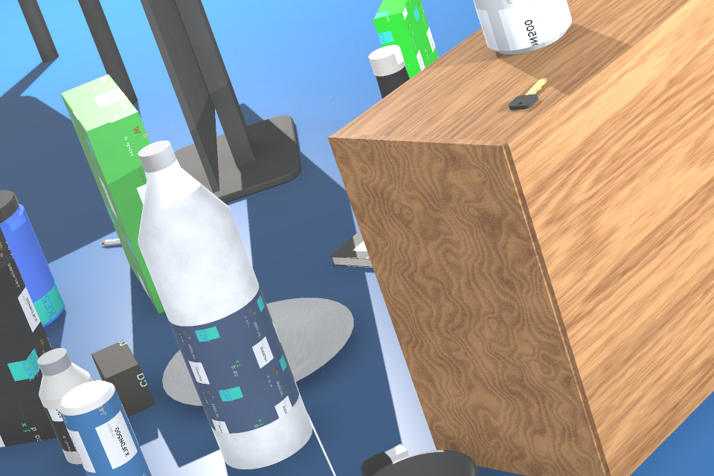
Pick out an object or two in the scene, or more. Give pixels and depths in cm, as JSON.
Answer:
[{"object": "key", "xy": [528, 97], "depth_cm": 159.2}, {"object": "bottle", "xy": [219, 316], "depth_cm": 180.7}]

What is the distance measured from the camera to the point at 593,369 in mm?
1622

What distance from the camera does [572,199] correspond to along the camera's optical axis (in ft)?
5.21

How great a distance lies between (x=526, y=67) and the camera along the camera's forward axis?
166.2 cm

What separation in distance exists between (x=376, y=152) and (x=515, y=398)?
0.23 metres

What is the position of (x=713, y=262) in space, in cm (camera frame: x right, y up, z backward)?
(30.3, -2.1, -173.0)

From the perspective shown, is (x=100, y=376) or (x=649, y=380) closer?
(x=649, y=380)

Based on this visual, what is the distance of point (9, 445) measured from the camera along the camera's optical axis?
207.1 cm

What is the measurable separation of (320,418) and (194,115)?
0.49 m

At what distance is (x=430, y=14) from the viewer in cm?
288.3

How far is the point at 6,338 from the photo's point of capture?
2009mm

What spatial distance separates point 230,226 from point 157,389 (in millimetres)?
337

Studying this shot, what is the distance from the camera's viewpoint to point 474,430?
1731 mm

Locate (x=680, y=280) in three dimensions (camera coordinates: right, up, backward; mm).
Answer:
(270, -36, -1698)

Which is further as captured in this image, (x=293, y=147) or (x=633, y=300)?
(x=293, y=147)

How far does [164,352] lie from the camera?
2157 mm

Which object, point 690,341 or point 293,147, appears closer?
point 690,341

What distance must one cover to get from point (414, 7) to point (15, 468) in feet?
2.32
